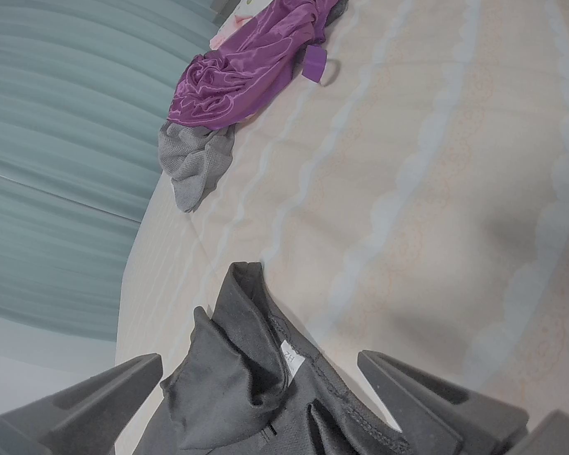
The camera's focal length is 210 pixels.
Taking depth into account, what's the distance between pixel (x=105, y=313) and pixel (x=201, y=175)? 2426 mm
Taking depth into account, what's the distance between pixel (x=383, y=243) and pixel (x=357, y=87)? 143 mm
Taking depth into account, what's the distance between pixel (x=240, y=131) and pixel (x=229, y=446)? 400 mm
